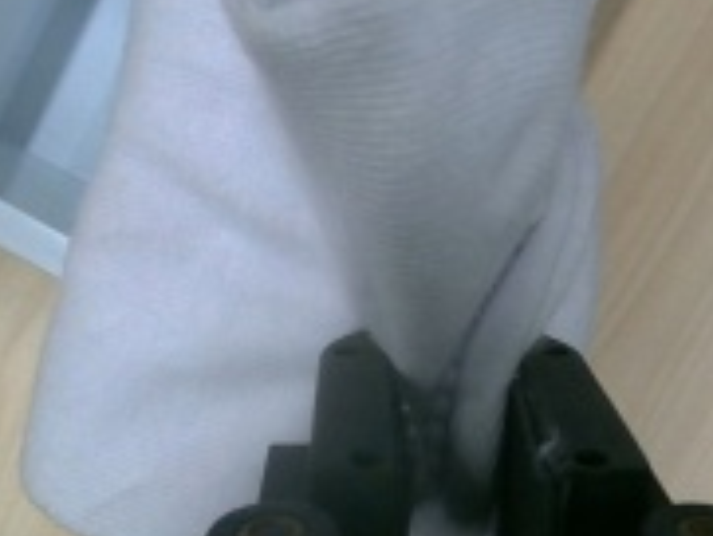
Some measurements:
Input: What is the depth value of the spot at 269,344 (cm)?
Output: 11.0cm
Input: At which pixel can you see the cloth, and how far away, in cm?
Output: 317,269, 11.0cm
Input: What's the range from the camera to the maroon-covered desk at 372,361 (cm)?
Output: Can't see any maroon-covered desk
